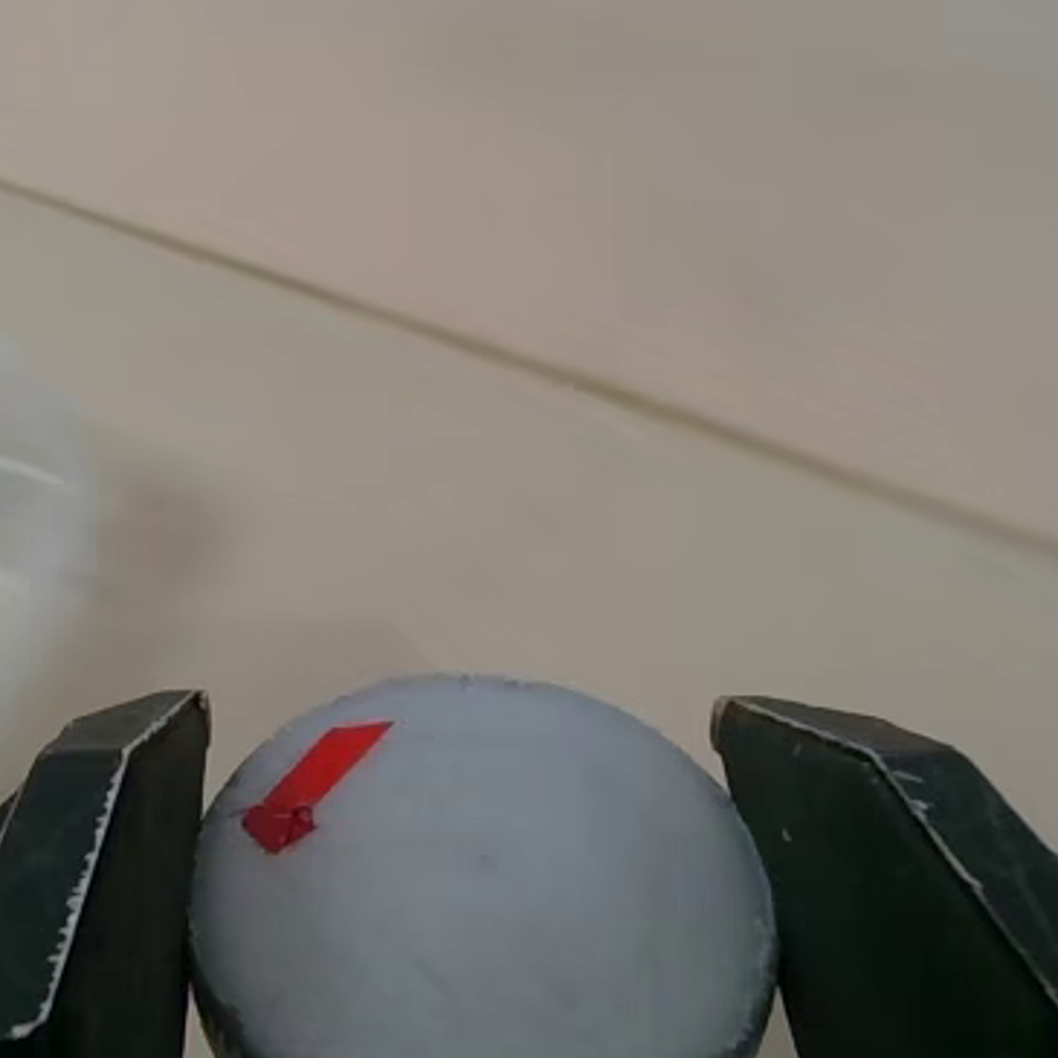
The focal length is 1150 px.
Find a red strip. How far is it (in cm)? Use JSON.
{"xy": [276, 824], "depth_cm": 8.7}
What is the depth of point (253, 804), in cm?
8.9
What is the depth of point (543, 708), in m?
0.09
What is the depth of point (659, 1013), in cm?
7.6
